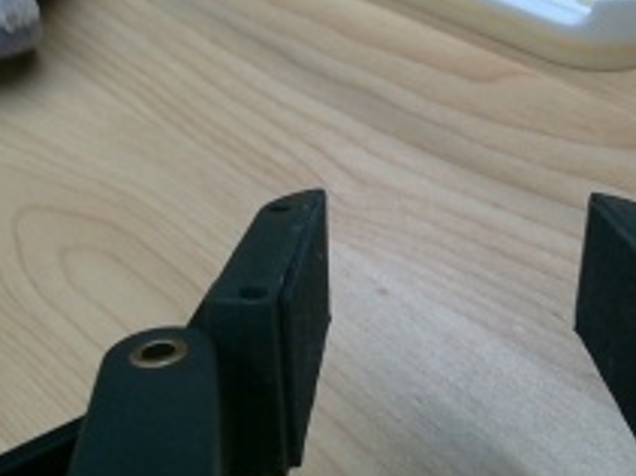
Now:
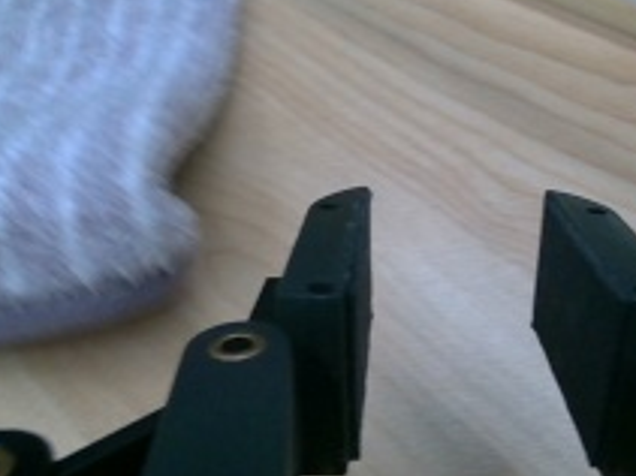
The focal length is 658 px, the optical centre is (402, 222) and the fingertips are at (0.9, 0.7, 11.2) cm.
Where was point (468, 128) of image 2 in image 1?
[325, 125]
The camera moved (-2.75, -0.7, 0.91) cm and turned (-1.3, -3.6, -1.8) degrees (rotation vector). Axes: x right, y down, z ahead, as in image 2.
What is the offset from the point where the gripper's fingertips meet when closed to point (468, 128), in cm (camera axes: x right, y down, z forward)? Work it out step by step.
Same point in image 1: (325, 125)
Lens distortion: small
Without the rotation = (325, 125) rotated by (1.3, 3.6, 1.8) degrees = (370, 109)
Shift in x = 370 - 468 = -98 px
Pixels from centre = 370 - 402 = -32 px
Depth = (focal length · move right - pixels from centre · move ahead) / shift = (658 · (-2.75) - (-32) · 0.91) / (-98) = (-1809.5 - (-29.12)) / (-98) = -1780.38 / (-98) = 18.2 cm
Right of the camera = (x - centre x) · depth / focal length = (468 - 402) · 18.2 / 658 = 1.8 cm
Down from the camera = (y - centre y) · depth / focal length = (128 - 222) · 18.2 / 658 = -2.6 cm
From the fingertips = (right, down, depth) - fingertips = (1.8, -2.6, 18.2) - (0.9, 0.7, 11.2) = (0.9, -3.3, 7.0) cm
Is that point where the fingertips would close? no
